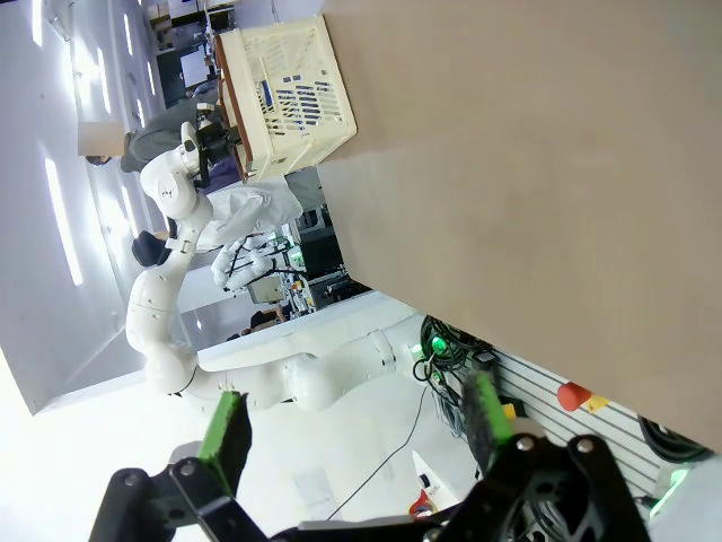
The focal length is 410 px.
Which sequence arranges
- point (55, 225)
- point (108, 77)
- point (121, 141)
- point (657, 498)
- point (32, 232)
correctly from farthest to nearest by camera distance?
point (108, 77) → point (55, 225) → point (32, 232) → point (121, 141) → point (657, 498)

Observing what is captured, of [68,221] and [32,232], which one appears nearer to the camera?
[32,232]

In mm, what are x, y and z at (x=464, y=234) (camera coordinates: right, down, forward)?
(128, -55, 485)

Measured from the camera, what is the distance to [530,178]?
1.107 ft

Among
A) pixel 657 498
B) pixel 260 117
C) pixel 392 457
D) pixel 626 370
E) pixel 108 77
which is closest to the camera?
pixel 626 370

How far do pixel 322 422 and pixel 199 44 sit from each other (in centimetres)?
604.3

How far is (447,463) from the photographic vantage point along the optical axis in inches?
42.87

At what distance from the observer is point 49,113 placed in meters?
2.597

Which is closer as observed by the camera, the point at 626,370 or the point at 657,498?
the point at 626,370

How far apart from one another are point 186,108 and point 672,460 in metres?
1.881

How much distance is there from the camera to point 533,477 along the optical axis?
91mm

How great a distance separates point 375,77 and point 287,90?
0.540 ft

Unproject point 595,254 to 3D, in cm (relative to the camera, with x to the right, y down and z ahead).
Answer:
(19.0, -1.9, 29.0)

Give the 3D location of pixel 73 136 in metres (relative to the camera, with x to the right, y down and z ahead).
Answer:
(-2.866, -1.426, 3.156)

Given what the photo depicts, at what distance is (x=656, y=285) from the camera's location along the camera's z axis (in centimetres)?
23.7

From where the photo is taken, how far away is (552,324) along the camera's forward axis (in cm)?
37.1

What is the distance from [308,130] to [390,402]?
1.156 m

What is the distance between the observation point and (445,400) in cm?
101.5

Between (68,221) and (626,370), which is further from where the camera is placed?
(68,221)

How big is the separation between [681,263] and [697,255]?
1.5 cm

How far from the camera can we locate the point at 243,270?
3108mm

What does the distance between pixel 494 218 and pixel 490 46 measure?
17.8 centimetres

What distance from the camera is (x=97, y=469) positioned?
60.21 inches
